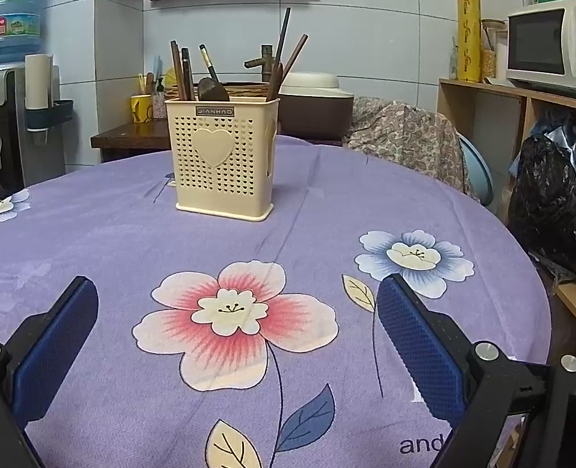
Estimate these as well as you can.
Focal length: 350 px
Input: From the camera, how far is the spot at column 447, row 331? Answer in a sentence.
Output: Looking through the camera, the spot at column 447, row 331 is about 0.084 m away.
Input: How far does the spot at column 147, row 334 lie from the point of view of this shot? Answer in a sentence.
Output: The spot at column 147, row 334 appears at a camera distance of 0.256 m.
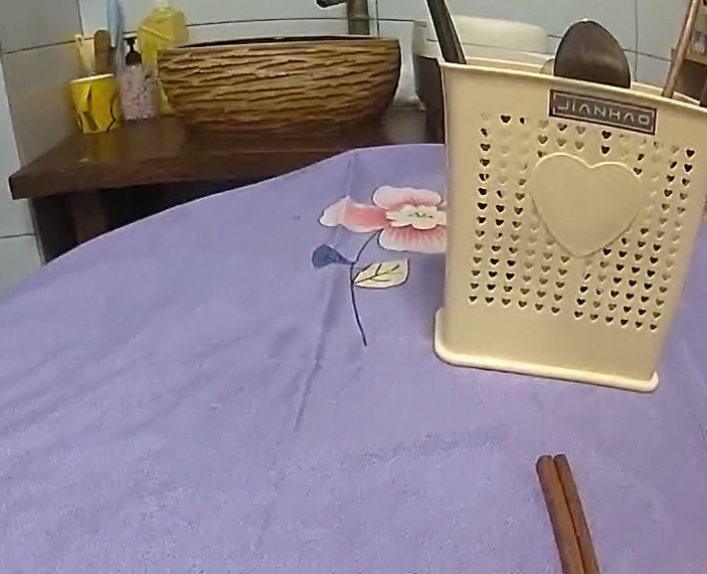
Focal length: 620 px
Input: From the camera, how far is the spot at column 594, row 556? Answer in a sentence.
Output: Looking through the camera, the spot at column 594, row 556 is about 0.205 m away.
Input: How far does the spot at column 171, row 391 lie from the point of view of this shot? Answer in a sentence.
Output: The spot at column 171, row 391 appears at a camera distance of 0.290 m.
